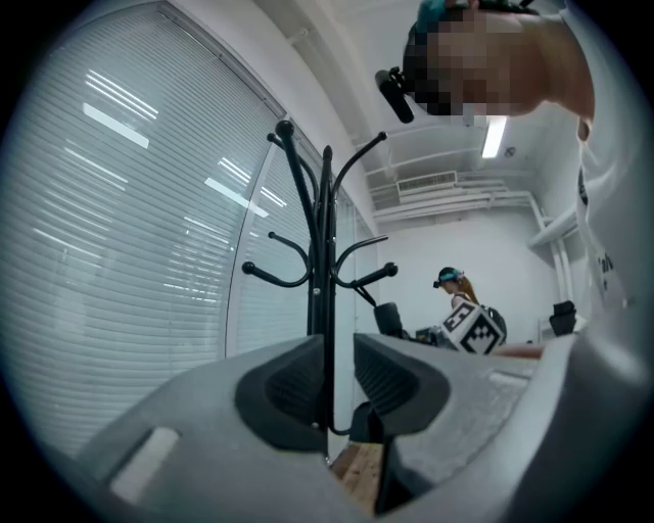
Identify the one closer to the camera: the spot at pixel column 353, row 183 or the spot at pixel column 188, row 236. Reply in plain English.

The spot at pixel column 188, row 236, by the look of it.

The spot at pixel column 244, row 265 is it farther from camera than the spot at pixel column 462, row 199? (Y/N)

N

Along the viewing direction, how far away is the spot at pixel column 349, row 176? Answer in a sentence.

The camera is 1.90 metres from the spot at pixel column 349, row 176.

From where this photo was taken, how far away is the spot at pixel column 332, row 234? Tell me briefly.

About 0.33 metres from the camera.

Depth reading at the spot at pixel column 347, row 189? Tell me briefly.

About 1.71 metres from the camera.

